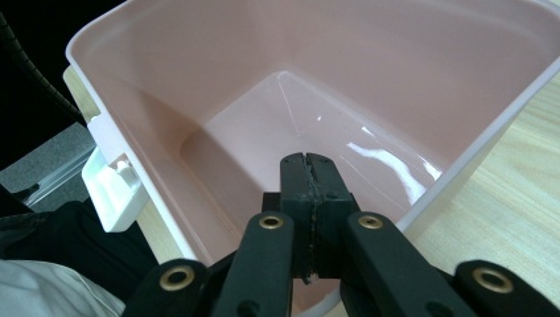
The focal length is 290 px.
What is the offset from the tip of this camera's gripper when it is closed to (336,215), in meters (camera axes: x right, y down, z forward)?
(0.007, 0.008, -0.033)

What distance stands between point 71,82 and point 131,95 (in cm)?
24.4

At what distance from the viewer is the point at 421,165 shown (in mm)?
220

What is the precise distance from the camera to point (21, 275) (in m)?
0.252

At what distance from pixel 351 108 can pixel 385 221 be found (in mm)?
205

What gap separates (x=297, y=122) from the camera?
0.269 metres

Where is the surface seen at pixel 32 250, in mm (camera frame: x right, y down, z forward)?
(-278, 103, 321)

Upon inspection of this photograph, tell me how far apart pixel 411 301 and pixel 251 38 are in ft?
0.849

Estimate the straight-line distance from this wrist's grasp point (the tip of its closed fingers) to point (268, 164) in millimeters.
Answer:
140

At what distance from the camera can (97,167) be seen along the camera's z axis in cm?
14.6

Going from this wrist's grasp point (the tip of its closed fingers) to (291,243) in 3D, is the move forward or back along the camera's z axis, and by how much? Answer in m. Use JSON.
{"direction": "back", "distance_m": 0.048}

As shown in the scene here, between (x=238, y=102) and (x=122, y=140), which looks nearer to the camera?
(x=122, y=140)

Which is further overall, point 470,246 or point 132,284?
point 132,284

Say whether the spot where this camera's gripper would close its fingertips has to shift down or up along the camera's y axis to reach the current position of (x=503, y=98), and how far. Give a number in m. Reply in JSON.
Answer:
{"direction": "up", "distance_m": 0.040}

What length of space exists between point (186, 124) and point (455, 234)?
9.42 inches

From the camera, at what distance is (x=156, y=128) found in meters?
0.255

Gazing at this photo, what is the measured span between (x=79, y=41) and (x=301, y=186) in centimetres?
18.1

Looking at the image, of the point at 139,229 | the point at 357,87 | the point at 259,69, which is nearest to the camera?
the point at 357,87

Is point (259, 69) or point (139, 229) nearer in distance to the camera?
point (259, 69)

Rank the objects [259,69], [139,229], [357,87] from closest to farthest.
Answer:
[357,87] → [259,69] → [139,229]

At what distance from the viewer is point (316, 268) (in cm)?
8.3

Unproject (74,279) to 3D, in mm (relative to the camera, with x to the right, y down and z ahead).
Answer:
(-203, 119, 282)

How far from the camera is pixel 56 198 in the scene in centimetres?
111.1

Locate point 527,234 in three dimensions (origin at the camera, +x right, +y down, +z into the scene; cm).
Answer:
(15.8, 4.8, 18.1)

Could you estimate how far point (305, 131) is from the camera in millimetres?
261

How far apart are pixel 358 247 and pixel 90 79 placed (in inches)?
6.89

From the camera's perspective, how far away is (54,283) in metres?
0.266
